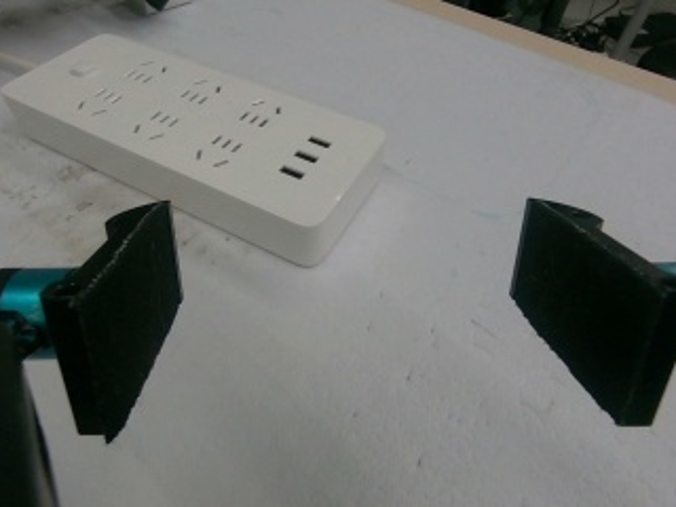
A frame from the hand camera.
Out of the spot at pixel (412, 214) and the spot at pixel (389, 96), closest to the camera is the spot at pixel (412, 214).
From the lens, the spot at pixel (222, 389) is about 7.2 inches away.
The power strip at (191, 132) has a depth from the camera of 9.5 inches.
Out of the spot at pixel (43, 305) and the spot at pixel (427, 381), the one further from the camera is the spot at pixel (427, 381).
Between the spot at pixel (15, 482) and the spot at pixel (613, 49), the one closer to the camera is the spot at pixel (15, 482).
